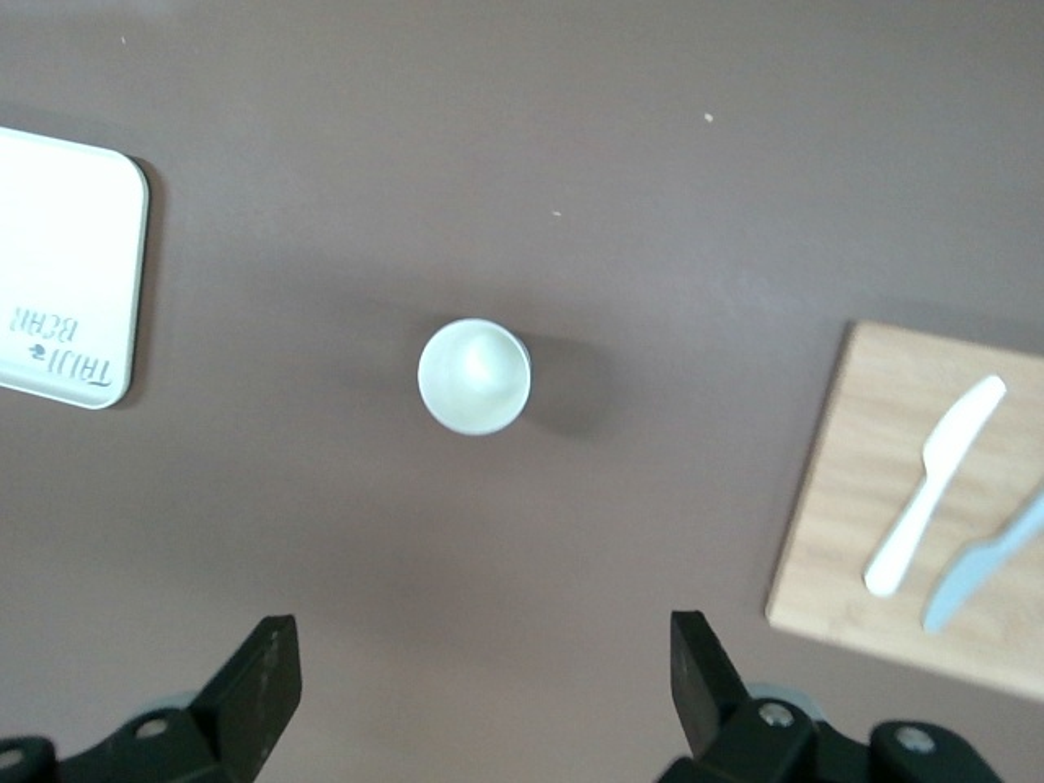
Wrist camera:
**Question:** What would you say the width of the white cup at (x=473, y=371) is?
**Answer:** My estimate is 3.0 inches.

**Question:** Compute the depth of the white cup at (x=473, y=371) in camera coordinates.
**Answer:** Maybe 18.1 inches.

